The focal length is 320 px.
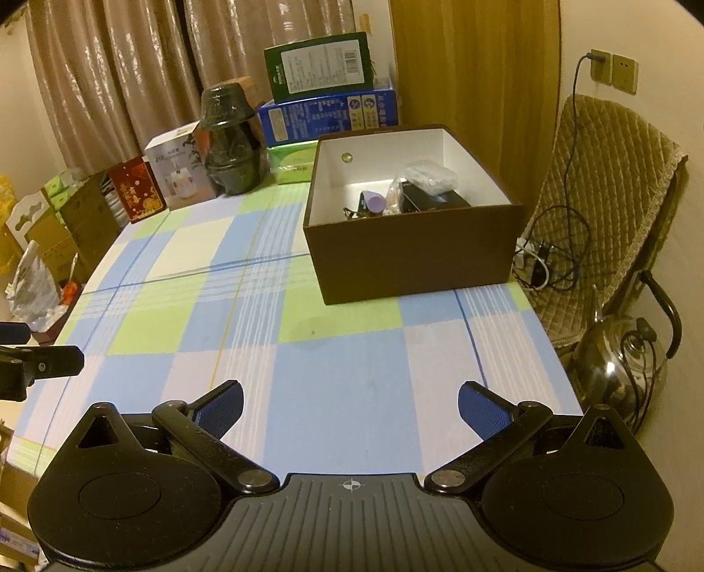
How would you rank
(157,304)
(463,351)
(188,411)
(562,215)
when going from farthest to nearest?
(562,215) → (157,304) → (463,351) → (188,411)

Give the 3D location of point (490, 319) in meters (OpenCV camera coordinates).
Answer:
(0.171, 0.019, 0.374)

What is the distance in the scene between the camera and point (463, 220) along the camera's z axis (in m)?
0.340

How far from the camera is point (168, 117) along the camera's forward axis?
1.327 meters

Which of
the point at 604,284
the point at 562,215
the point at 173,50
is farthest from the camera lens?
the point at 173,50

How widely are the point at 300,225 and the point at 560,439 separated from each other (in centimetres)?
55.6

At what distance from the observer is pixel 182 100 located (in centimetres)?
129.5

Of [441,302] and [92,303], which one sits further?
[92,303]

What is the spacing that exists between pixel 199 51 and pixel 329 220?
1408mm

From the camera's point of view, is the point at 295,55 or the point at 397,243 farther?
the point at 295,55

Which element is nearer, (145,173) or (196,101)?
(145,173)

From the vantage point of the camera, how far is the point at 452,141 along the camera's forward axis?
0.540m

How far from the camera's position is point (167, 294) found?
49.7 cm

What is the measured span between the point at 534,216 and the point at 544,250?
0.171 metres

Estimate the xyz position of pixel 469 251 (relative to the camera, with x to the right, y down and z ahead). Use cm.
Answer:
(14.3, -6.2, 37.1)

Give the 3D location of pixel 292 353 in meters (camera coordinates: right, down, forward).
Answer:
(-0.066, 0.058, 0.382)

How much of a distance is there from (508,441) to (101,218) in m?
1.680

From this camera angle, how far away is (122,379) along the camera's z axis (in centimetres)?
37.8

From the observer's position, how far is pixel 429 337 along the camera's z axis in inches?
14.57

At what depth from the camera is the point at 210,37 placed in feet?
3.615

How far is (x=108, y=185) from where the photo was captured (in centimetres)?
122.7

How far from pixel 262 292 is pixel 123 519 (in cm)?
44.1

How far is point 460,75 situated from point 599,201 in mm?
486
